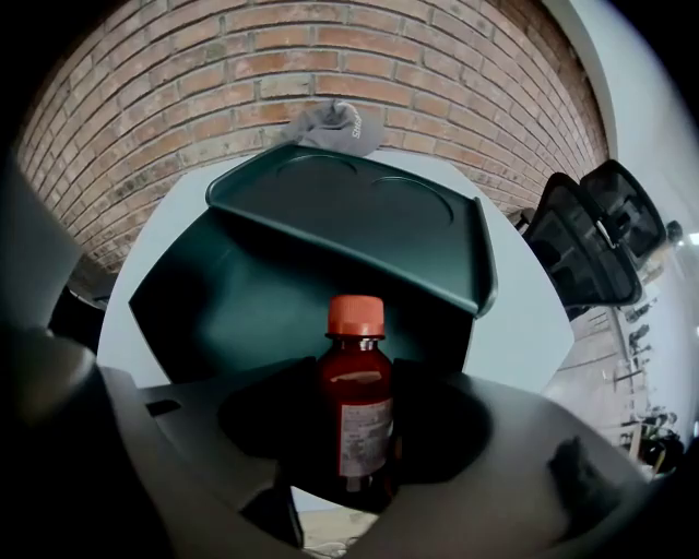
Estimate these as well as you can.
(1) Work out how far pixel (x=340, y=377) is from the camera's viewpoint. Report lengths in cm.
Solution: 7.6 cm, roughly.
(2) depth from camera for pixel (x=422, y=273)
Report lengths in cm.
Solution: Around 10.1 cm.
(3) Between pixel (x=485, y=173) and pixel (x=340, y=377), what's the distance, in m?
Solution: The distance is about 0.843 m.
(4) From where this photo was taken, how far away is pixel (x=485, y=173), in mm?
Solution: Estimated at 494 mm.
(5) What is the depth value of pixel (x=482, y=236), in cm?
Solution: The depth is 11.4 cm.
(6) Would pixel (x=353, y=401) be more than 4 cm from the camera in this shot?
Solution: yep
